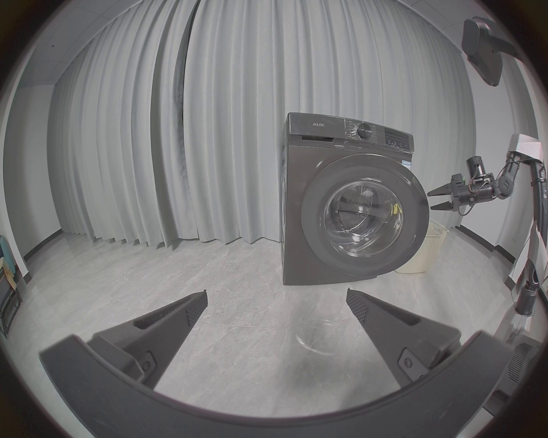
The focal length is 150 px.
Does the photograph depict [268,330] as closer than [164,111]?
Yes

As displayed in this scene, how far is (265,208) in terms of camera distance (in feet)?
3.747

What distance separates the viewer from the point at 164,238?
1004mm

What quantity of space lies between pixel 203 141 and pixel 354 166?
992 millimetres

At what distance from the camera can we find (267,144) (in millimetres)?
947

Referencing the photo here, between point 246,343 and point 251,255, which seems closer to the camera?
point 246,343

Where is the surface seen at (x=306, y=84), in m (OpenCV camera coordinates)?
(0.230, -0.910, 0.769)

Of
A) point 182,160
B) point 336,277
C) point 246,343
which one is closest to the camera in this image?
point 246,343

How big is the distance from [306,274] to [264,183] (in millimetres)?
680

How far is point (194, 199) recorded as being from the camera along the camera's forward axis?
41.75 inches

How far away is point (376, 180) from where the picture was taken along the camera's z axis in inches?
21.39

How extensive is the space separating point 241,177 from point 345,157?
0.735 metres

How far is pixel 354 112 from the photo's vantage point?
83.7cm

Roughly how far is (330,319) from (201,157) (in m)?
1.288

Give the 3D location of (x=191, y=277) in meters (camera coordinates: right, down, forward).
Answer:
(-0.521, 0.375, 0.833)

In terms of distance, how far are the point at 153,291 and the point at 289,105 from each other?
147.4 cm

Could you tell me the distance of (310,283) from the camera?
30.13 inches

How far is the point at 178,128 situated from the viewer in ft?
2.769

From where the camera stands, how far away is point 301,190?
0.564m

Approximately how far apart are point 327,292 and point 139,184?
1468 millimetres

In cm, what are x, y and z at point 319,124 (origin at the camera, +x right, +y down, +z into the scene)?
(16.7, -33.9, 46.1)

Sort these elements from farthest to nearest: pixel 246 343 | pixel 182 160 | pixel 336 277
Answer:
pixel 182 160 → pixel 336 277 → pixel 246 343

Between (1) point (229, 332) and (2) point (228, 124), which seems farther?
(2) point (228, 124)
